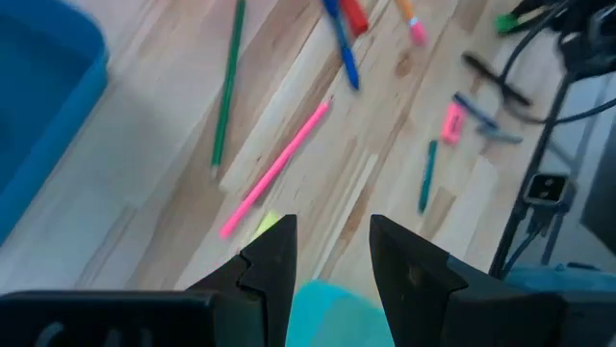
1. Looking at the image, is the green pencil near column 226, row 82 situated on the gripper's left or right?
left
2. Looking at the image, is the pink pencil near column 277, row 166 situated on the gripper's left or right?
left
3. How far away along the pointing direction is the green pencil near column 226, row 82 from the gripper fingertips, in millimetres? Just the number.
198
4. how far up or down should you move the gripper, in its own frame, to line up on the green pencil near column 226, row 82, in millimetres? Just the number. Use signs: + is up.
39
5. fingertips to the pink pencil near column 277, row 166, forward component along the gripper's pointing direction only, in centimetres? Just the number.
18.7
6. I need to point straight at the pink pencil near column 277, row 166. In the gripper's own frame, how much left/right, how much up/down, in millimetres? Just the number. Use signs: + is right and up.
(-42, -37)
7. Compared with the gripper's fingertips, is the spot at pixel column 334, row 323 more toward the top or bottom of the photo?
bottom
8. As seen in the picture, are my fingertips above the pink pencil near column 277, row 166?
no
